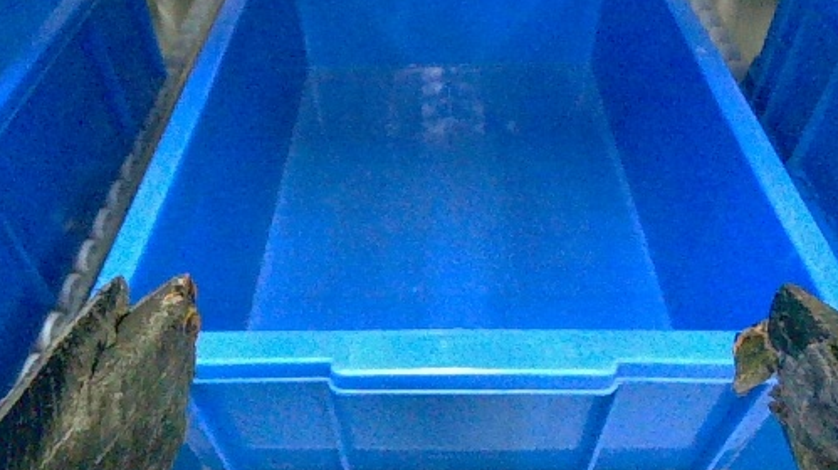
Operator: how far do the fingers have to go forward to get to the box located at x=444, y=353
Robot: Around 13.6cm to go.
